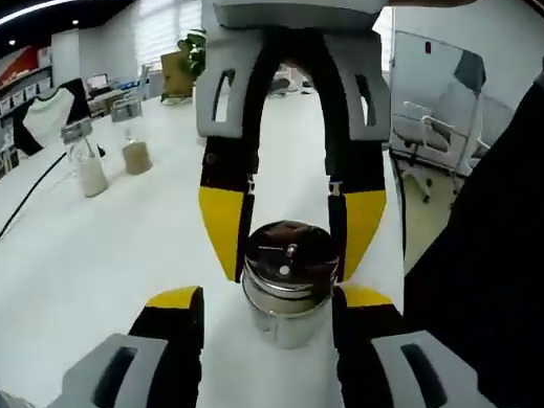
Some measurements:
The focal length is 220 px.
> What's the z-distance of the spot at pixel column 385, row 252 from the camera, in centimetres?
20.5 centimetres
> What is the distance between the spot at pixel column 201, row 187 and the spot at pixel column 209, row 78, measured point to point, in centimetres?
5.1 centimetres
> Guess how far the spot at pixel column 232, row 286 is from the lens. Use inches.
7.0 inches
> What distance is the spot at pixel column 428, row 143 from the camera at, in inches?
54.2 inches
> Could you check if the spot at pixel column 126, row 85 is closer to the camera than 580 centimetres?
Yep
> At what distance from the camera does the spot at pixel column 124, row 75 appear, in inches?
121.5 inches
